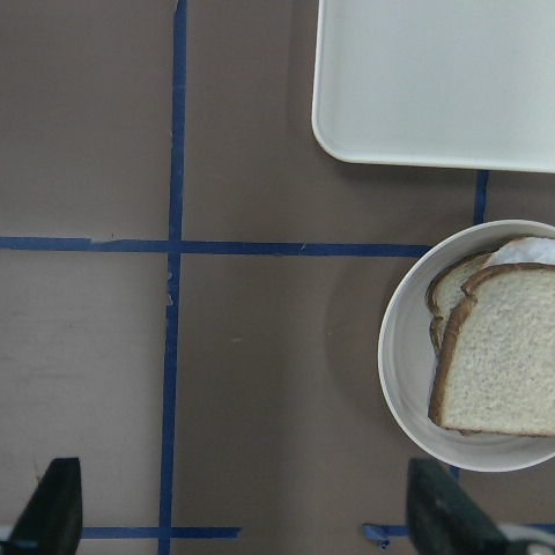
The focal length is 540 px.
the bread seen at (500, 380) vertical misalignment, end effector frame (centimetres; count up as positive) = -5
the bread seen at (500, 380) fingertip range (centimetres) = 33
